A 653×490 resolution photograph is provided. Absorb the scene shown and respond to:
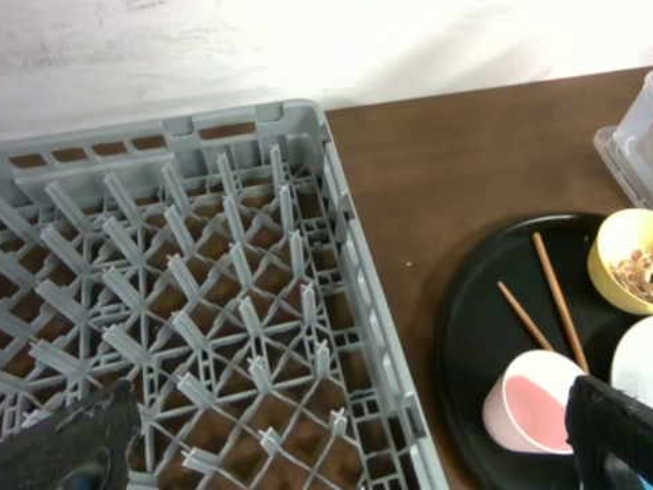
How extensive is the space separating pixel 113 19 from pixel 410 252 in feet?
1.283

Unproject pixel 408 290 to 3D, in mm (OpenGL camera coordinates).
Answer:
(89, -49, -470)

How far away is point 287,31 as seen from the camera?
1.659 ft

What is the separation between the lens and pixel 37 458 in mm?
69

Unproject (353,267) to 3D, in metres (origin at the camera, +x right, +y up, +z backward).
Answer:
(0.026, -0.021, -0.411)

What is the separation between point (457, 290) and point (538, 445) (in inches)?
7.10

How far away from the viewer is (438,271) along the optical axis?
1.581 ft

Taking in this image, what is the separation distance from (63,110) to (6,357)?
28.3 centimetres

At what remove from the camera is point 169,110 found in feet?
1.848

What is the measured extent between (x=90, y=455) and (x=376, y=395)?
0.344 m

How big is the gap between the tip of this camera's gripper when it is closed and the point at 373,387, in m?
0.326

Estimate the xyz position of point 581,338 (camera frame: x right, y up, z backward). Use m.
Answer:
(0.265, -0.097, -0.439)

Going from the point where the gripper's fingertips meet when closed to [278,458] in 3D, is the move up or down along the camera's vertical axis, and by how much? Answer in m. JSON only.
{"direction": "down", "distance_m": 0.147}

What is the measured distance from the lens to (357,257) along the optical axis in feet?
1.312

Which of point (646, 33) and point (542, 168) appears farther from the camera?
point (646, 33)

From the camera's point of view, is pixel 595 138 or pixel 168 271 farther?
pixel 595 138

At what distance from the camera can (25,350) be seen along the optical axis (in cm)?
42.9

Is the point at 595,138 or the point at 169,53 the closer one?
the point at 169,53

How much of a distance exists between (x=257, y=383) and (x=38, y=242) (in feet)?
0.947

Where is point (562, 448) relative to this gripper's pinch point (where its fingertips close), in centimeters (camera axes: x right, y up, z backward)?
(17.0, -11.7, -21.9)

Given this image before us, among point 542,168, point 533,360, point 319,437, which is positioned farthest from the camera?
point 542,168

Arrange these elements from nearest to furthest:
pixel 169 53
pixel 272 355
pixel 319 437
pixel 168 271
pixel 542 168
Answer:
pixel 319 437 → pixel 272 355 → pixel 168 271 → pixel 169 53 → pixel 542 168

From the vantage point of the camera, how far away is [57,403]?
0.397 meters

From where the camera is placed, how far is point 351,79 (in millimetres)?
580

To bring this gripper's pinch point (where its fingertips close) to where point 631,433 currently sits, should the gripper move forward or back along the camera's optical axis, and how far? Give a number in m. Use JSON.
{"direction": "back", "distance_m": 0.024}

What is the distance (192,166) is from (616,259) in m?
0.490

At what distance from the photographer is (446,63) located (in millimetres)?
588
